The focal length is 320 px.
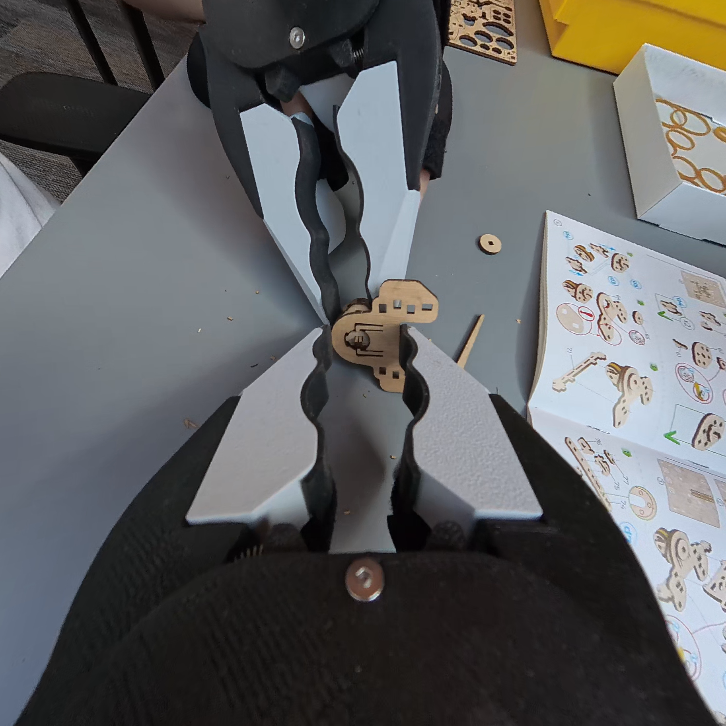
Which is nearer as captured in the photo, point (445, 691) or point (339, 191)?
point (445, 691)

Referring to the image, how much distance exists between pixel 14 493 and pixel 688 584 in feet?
0.941

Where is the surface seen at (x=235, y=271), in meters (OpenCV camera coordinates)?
(-0.068, -0.050, 0.173)

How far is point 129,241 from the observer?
6.67 inches

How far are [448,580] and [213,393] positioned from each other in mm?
130

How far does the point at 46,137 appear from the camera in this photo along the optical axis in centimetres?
31.1

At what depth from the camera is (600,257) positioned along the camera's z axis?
0.702 ft

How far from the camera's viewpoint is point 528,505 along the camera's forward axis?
6.4cm

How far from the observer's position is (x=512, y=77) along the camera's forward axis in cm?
28.3

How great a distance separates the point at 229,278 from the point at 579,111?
1.121 feet

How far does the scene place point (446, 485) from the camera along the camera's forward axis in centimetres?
6.9

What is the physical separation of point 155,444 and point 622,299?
0.888 ft

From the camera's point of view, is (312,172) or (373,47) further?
(312,172)

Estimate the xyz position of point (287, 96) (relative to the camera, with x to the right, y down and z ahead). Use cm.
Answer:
(-3.0, -10.8, 12.8)

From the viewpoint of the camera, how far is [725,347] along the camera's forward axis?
19.4 centimetres

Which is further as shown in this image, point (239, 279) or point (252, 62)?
point (239, 279)

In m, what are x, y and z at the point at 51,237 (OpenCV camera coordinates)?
(-0.157, -0.064, 0.164)

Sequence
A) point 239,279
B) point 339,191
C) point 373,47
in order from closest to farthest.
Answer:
point 373,47 < point 239,279 < point 339,191

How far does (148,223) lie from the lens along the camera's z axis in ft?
0.574

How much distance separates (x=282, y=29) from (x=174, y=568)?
163 millimetres

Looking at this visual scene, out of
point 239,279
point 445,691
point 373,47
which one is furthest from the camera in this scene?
point 239,279

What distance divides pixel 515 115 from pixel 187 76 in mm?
254

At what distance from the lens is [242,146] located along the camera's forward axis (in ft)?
0.445
